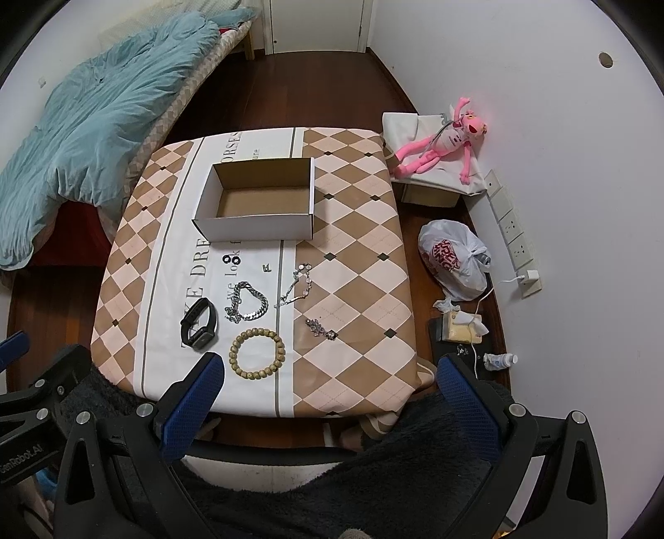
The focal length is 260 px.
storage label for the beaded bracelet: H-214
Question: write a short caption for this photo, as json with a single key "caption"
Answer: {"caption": "jewelry and an open box on a checked tablecloth in a bedroom"}

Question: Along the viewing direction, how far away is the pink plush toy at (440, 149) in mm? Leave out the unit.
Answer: 813

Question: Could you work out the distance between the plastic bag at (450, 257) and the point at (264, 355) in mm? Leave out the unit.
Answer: 617

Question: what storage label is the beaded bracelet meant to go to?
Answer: H-214

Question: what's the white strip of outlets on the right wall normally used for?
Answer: it's for plugging in electrical devices to get power.

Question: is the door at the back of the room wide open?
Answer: no, it's shut

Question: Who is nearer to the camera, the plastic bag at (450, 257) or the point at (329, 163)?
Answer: point at (329, 163)

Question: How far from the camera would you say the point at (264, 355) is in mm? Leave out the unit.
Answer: 341

